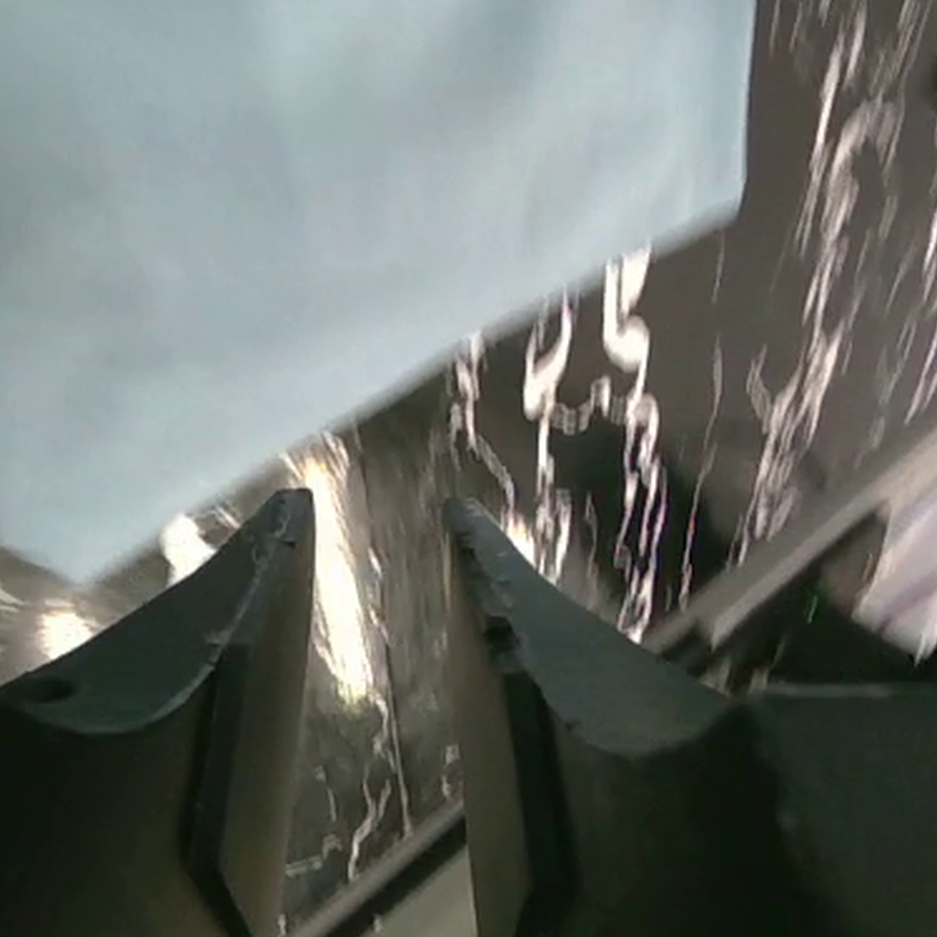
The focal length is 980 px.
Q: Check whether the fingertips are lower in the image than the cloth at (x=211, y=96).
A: Yes.
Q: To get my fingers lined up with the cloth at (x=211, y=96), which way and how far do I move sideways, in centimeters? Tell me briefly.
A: Maybe 3.4 centimeters to the left.
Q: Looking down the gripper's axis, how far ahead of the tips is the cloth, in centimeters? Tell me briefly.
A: Estimated 8.8 centimeters.
